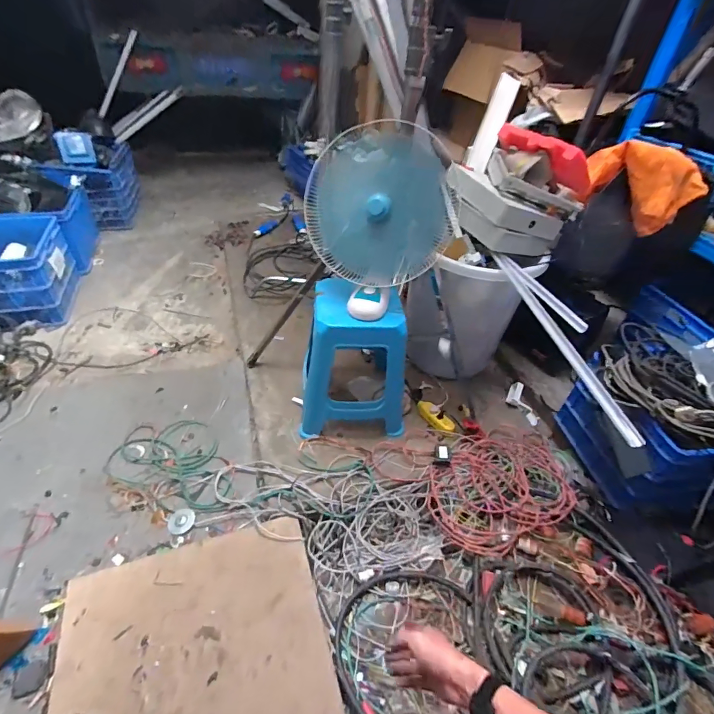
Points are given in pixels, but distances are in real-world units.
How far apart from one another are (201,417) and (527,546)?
120.0cm

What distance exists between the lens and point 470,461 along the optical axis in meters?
1.41

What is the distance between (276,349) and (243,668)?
1.20 meters

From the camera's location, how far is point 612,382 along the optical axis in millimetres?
1274

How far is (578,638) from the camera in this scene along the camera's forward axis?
1.06 metres

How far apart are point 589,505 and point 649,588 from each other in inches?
11.16

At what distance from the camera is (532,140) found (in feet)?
4.50

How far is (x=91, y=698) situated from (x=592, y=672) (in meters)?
1.19

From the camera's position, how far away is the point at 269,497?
49.47 inches

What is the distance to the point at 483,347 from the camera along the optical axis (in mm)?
1513

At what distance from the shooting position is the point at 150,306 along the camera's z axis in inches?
80.89

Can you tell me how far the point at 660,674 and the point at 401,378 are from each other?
988mm

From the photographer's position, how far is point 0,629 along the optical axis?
954 mm

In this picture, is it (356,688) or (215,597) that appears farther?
(215,597)

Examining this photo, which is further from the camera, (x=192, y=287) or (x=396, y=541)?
(x=192, y=287)

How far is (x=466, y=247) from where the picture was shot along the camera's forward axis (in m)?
1.34

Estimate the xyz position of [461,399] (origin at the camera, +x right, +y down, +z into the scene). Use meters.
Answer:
(0.396, 0.160, 1.528)

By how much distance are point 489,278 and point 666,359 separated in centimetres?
67.9

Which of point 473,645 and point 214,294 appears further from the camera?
point 214,294

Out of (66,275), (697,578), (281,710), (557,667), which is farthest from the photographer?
(66,275)

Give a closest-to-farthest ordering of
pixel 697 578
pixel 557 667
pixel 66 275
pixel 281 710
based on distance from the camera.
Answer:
pixel 281 710 < pixel 557 667 < pixel 697 578 < pixel 66 275

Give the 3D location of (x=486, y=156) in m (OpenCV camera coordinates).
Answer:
(0.518, -0.804, 1.610)

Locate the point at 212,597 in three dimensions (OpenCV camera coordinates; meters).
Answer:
(-0.378, 0.628, 1.048)
